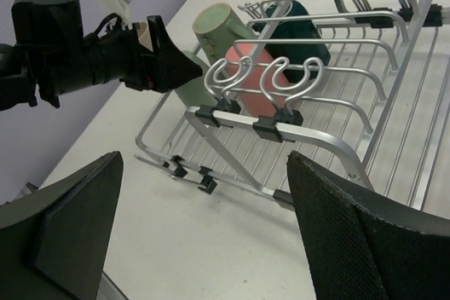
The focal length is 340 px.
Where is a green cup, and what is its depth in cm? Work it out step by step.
Position in the image: (217, 25)
Opposite edges: (199, 42), (239, 18)
Size in the image = sqrt((239 - 199)^2 + (42 - 18)^2) = 47 px
Actual size: about 7.6 cm
Distance from the camera = focal length * actual size / size in the image = 340 * 7.6 / 47 = 55.0 cm
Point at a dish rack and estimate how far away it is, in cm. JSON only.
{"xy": [395, 121], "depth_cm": 44.8}
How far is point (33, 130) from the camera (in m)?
0.817
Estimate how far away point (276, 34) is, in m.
0.458
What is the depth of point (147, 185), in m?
0.620
